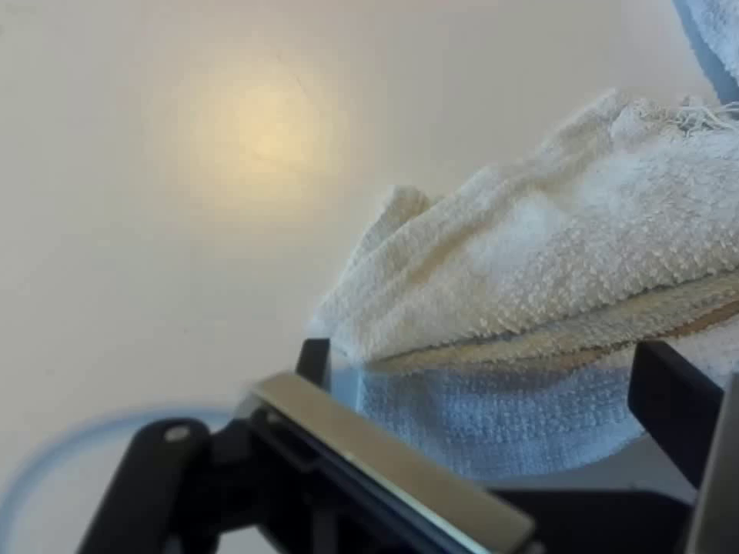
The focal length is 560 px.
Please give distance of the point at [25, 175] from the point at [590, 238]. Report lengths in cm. I'd say 21.9 cm.
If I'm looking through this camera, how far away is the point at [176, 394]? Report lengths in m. Roughly 0.237 m.
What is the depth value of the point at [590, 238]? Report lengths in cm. The camera is 18.5 cm from the point at [590, 238].
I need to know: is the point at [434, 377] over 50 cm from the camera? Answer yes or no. no
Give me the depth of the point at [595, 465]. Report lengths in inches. Its depth is about 8.5 in.
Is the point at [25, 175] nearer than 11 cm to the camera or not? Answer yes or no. no
